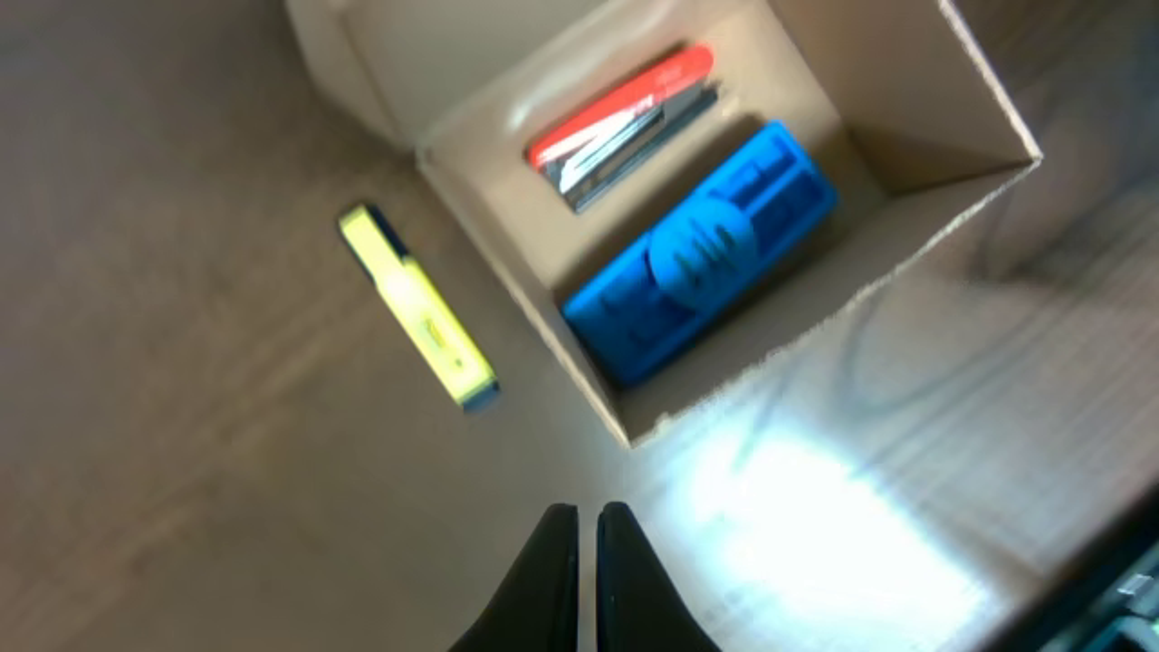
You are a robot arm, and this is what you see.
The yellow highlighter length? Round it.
~12 centimeters
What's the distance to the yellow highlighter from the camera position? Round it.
~31 centimeters
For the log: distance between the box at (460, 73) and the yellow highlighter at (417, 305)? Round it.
~12 centimeters
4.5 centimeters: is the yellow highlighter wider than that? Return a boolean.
false
